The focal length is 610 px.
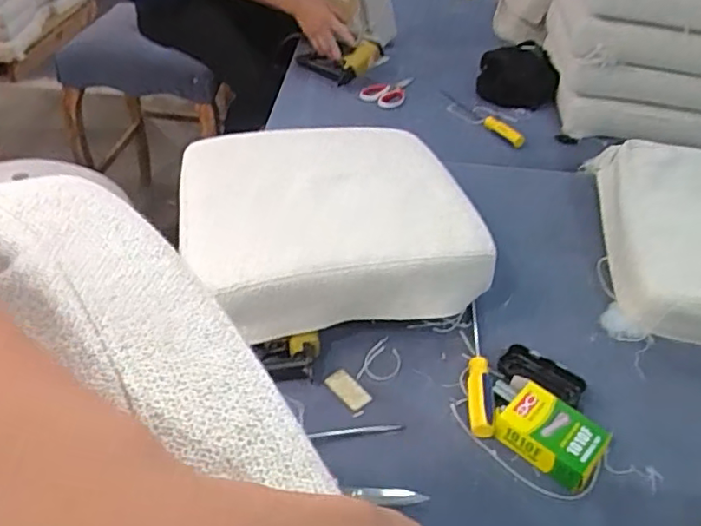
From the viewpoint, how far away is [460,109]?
144.1 centimetres

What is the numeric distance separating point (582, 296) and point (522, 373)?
215mm

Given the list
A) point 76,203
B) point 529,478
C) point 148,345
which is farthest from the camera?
point 529,478

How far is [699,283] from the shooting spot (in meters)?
0.845

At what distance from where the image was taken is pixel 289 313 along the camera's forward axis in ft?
2.599

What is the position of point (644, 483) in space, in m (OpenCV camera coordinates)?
(0.343, 0.257, 0.717)

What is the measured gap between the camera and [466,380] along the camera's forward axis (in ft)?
2.664

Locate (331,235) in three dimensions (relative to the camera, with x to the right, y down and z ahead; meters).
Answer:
(-0.026, -0.038, 0.846)

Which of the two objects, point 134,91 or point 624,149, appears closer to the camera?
point 624,149

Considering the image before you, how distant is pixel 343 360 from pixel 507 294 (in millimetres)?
300

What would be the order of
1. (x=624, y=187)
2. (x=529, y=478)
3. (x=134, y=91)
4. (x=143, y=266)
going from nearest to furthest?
(x=143, y=266), (x=529, y=478), (x=624, y=187), (x=134, y=91)

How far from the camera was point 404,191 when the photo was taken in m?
0.929

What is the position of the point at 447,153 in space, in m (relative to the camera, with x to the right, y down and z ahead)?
(0.205, -0.233, 1.301)

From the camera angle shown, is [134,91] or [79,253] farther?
[134,91]

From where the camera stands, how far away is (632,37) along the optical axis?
125.8cm

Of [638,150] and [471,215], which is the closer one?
[471,215]

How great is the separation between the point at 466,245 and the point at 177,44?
4.294 ft

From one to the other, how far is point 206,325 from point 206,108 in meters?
1.764

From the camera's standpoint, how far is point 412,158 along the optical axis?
1036 millimetres

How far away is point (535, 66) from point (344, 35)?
486 mm

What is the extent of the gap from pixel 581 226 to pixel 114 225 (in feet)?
2.998

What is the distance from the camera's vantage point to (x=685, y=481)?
2.330 ft

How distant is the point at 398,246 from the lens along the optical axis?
2.718 ft
